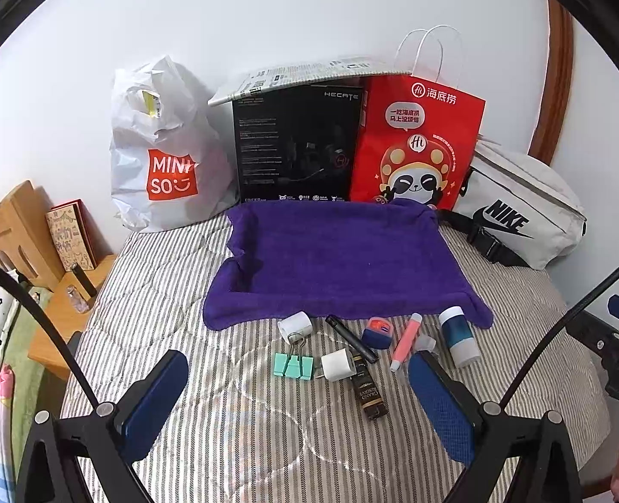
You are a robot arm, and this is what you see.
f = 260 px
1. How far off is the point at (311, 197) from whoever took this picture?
About 493mm.
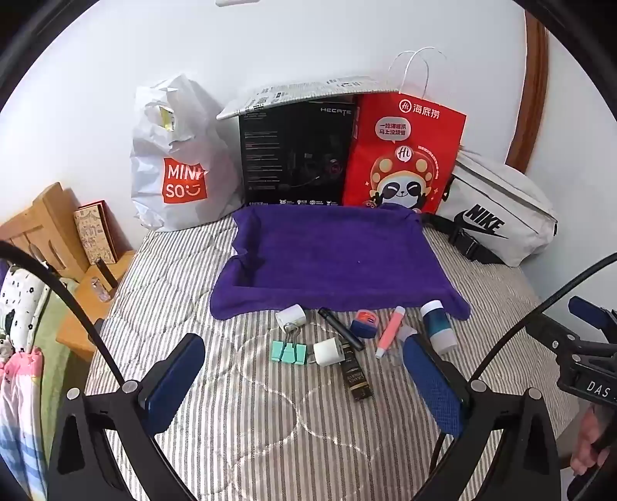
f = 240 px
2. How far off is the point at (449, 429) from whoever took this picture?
About 58mm.
